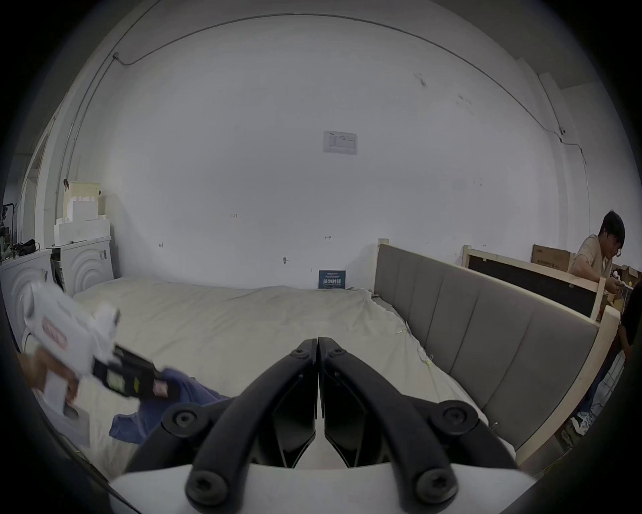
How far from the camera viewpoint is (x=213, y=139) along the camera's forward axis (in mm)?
1018

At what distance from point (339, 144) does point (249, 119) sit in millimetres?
650

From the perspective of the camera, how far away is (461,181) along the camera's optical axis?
1221mm

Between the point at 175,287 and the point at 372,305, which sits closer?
the point at 372,305

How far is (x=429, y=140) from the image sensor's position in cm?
114.4

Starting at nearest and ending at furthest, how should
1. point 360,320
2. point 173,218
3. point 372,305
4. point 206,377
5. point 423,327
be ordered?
point 206,377 → point 423,327 → point 360,320 → point 372,305 → point 173,218

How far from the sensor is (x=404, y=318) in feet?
2.414

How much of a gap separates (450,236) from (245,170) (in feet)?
5.228

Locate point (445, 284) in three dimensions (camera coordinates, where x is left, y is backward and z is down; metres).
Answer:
(-0.381, -0.500, 0.084)

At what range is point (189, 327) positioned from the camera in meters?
0.617

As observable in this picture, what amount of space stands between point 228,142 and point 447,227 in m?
1.737

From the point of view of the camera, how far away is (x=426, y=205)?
4.052ft

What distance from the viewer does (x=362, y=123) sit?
1.092 m

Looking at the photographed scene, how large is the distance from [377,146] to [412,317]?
43.42 inches

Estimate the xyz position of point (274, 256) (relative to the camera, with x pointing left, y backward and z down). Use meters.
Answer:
(0.302, -1.204, -0.009)

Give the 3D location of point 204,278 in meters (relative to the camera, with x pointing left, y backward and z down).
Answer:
(0.826, -1.180, 0.149)

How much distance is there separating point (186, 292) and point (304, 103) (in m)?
1.459

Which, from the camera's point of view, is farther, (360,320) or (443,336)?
(360,320)

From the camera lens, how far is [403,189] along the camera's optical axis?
1.200m

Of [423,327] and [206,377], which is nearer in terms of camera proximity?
[206,377]

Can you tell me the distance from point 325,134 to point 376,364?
129.0cm

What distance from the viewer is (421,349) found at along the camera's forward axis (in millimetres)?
509

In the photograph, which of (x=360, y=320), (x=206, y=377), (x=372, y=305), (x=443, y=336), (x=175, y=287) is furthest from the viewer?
(x=175, y=287)
